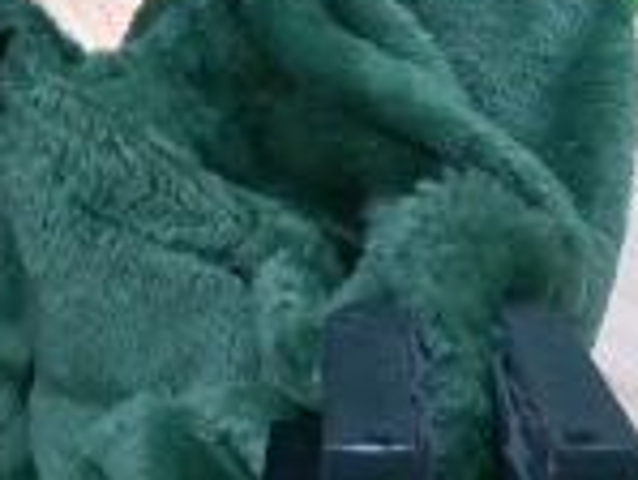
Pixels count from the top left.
Q: Which lies at the greater depth: the point at (378,276) or the cloth near (160,229)?
A: the cloth near (160,229)
Q: Give me the range from the camera to the point at (451,409).
A: 0.090 meters
Q: how far away is the point at (79,280) from the camera in this shot
A: 0.126 meters
